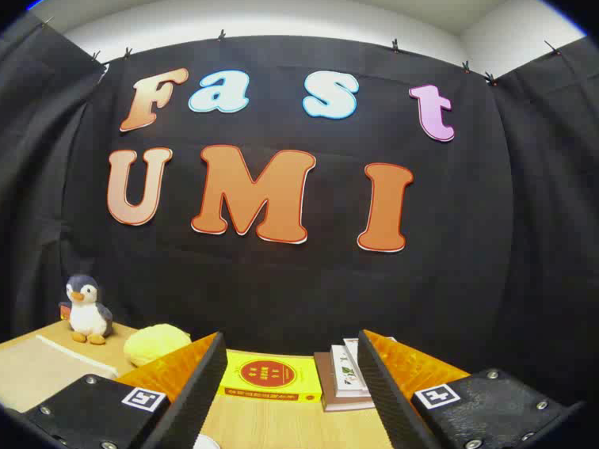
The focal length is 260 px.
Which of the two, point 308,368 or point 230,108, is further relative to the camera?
point 230,108

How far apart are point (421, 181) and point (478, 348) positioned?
2.640 ft

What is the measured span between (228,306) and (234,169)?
0.492 m

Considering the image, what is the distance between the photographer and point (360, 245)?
778mm

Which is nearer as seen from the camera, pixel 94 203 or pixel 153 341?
pixel 153 341

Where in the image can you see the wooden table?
[284, 433]

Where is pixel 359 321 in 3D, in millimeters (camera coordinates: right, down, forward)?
(192, 351, 759)

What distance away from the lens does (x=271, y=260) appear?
770 mm

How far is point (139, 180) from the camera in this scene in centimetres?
78.2

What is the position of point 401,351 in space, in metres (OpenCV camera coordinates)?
(0.052, 0.073, 0.109)

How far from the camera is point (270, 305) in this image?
2.495ft

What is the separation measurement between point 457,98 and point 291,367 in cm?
123.2

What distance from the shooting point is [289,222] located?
2.541ft

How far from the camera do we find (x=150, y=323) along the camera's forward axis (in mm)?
752

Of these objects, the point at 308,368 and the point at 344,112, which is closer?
the point at 308,368

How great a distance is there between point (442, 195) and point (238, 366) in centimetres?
85.0

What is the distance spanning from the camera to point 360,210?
78.2cm

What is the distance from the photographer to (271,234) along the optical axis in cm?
77.2

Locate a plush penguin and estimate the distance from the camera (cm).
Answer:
(86,311), 48.8 cm
